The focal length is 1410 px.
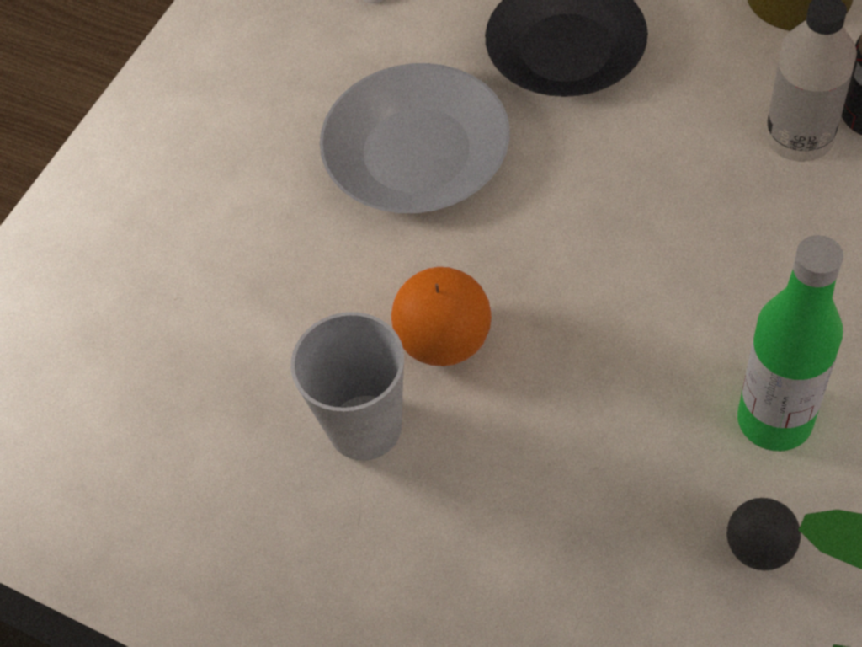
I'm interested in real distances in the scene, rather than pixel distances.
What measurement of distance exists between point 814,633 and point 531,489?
0.236 meters

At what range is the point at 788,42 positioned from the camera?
3.818 feet

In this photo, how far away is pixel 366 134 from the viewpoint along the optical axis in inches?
51.04

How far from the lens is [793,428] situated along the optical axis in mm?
1069

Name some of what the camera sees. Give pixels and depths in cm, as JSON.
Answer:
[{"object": "bottle", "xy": [794, 351], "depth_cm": 98.0}, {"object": "plate", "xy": [566, 44], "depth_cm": 133.5}]

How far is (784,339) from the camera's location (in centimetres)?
97.8

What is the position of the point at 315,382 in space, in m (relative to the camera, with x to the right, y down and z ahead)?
(-0.091, 0.046, 1.100)

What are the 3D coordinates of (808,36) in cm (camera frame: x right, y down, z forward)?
(30.6, -23.3, 114.1)

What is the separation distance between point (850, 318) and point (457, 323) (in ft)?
1.077

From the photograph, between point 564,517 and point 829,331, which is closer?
point 829,331

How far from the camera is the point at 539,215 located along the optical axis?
4.065 feet

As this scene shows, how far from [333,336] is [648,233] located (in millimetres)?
308

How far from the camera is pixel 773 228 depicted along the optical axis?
121.1 centimetres

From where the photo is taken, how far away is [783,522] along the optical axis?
101.7cm

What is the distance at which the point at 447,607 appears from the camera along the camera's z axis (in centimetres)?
105.8

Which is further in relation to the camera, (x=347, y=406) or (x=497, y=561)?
(x=347, y=406)

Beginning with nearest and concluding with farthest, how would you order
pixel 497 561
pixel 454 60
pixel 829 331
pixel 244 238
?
pixel 829 331, pixel 497 561, pixel 244 238, pixel 454 60

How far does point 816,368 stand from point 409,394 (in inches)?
13.14
